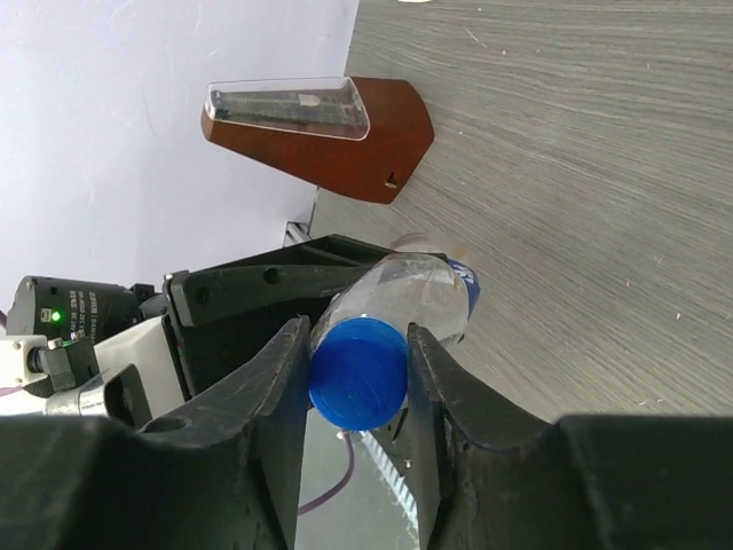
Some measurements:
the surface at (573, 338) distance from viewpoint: 13 in
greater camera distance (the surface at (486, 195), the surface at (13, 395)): The surface at (486, 195)
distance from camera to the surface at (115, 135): 25 in
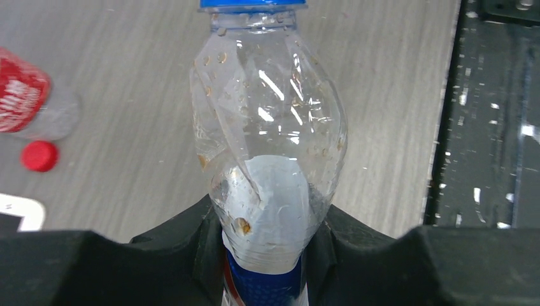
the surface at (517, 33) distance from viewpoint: 11 in
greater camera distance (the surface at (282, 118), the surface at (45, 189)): The surface at (45, 189)
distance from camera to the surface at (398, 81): 11 in
